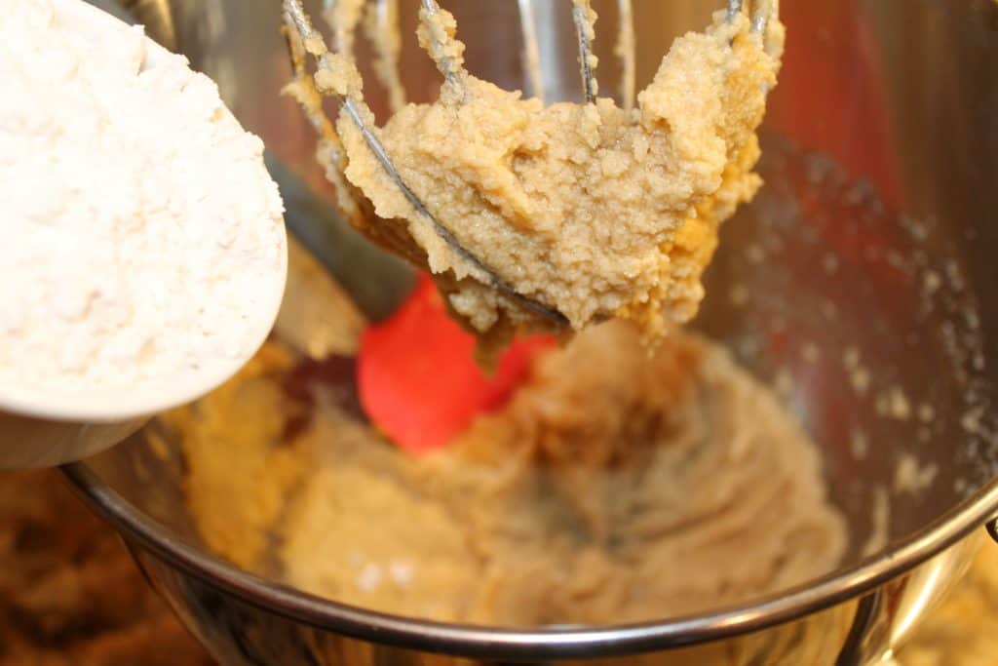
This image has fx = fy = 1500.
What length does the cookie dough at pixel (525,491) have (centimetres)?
15.5 cm
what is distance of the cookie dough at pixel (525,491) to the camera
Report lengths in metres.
0.370 m
